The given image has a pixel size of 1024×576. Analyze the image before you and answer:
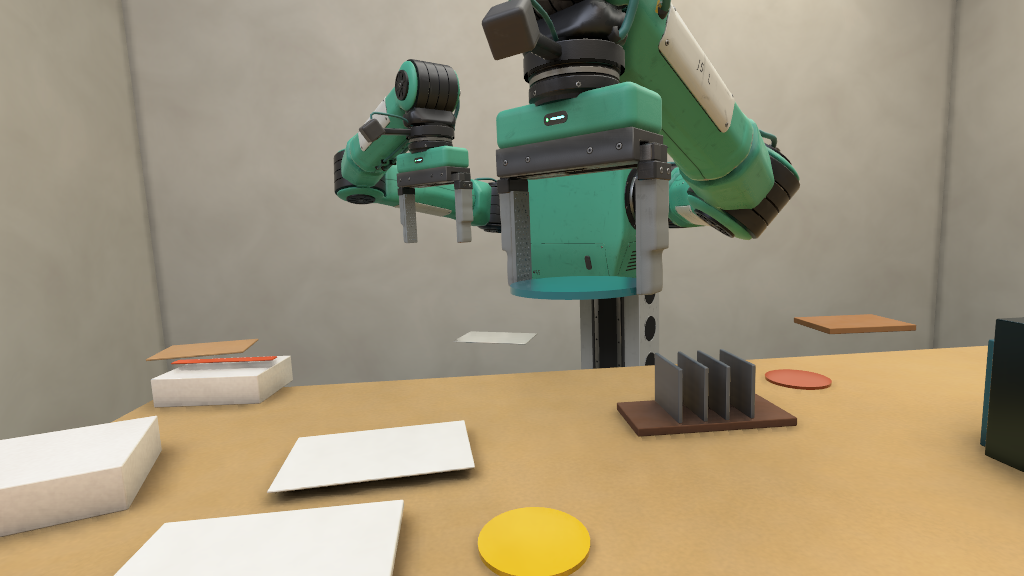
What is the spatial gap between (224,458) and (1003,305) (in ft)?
10.81

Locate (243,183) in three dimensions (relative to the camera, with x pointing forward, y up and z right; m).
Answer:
(2.440, 0.510, -1.309)

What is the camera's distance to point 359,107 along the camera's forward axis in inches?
96.00

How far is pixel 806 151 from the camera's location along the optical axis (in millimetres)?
2634

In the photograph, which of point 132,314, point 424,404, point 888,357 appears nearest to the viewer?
point 424,404

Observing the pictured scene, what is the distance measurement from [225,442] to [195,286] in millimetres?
2151

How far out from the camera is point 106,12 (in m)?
2.20

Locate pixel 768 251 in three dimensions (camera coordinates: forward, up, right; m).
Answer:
(2.684, 0.196, 1.376)

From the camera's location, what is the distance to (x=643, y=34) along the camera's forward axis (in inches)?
13.92

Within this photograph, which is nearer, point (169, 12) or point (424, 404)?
point (424, 404)

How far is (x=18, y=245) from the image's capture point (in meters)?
1.73

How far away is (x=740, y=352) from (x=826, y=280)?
0.61 metres

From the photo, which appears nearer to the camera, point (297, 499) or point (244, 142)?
point (297, 499)

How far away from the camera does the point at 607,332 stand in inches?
51.36

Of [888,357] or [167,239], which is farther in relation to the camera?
[167,239]

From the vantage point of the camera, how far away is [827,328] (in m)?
1.14

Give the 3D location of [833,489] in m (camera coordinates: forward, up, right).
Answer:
(0.516, -0.208, 0.332)

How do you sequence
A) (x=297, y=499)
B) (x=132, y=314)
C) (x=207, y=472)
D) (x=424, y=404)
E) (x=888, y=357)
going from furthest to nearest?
(x=132, y=314), (x=888, y=357), (x=424, y=404), (x=207, y=472), (x=297, y=499)

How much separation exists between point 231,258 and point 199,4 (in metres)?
1.19

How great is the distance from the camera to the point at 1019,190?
7.679 ft

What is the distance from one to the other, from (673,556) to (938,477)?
33.6 centimetres

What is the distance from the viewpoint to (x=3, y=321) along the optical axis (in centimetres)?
165.9

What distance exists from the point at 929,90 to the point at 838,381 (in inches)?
107.19
